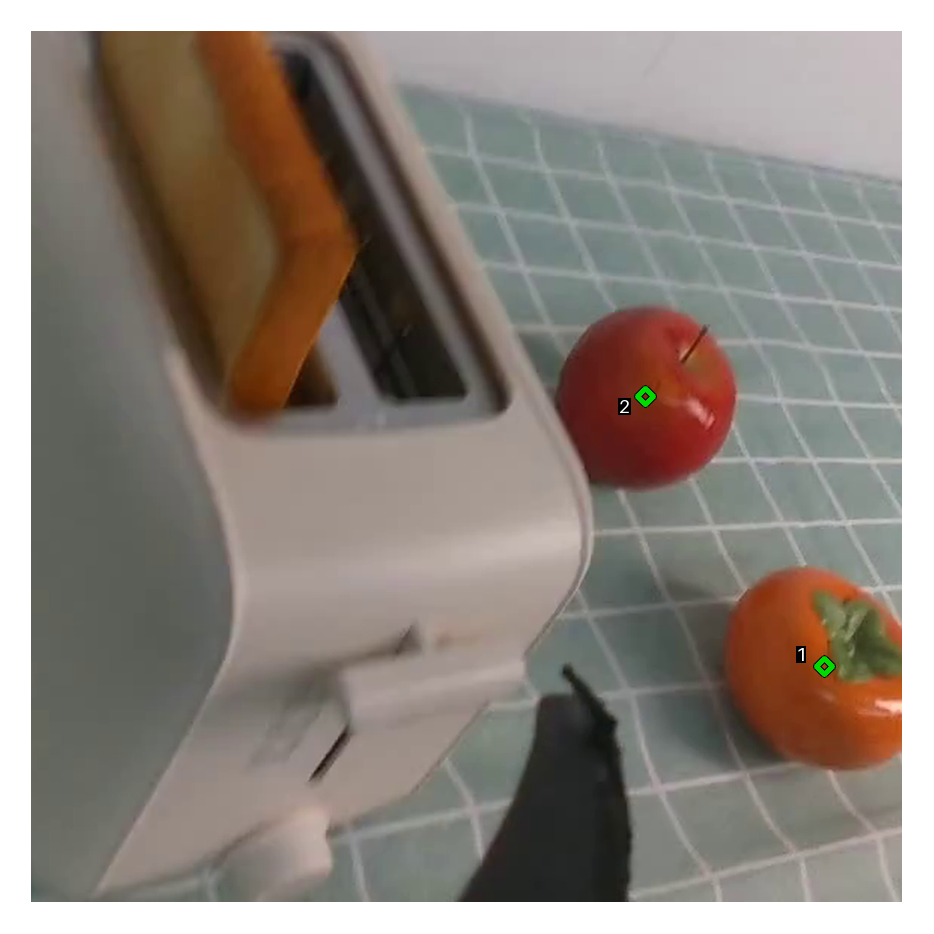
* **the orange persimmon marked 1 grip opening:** 89 mm
